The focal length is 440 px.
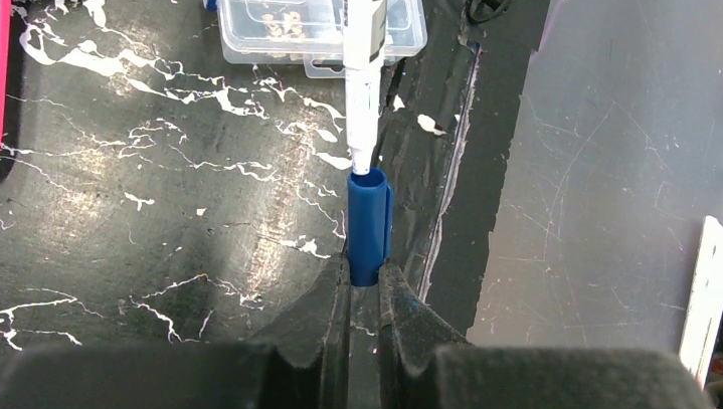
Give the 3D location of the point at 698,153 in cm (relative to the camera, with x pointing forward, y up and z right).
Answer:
(51.2, 6.2, 40.8)

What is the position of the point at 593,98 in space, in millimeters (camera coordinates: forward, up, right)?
(435, 107, 236)

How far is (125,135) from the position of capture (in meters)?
0.255

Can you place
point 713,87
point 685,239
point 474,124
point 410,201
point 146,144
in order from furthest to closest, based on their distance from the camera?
point 713,87 > point 685,239 > point 474,124 > point 410,201 > point 146,144

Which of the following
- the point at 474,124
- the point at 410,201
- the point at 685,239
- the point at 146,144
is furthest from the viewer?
the point at 685,239

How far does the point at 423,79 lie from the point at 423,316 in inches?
11.41

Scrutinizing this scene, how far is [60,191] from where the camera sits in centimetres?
24.0

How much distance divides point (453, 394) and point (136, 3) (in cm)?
30.4

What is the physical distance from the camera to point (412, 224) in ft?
1.096

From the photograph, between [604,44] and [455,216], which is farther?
[604,44]

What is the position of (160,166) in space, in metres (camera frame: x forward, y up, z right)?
(0.262, 0.023, -0.120)

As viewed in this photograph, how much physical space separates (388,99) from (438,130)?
0.050 metres

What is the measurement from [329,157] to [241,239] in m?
0.083

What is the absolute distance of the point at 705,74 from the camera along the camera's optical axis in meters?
0.531

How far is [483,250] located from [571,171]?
5.28 inches

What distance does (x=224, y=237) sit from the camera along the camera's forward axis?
0.901ft

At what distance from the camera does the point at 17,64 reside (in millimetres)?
236

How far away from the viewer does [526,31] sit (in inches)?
15.76

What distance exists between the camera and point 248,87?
288 millimetres

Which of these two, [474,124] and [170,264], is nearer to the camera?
[170,264]

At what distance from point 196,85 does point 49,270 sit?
0.439 feet

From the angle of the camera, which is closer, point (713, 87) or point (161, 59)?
point (161, 59)

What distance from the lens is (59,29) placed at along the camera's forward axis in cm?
24.6
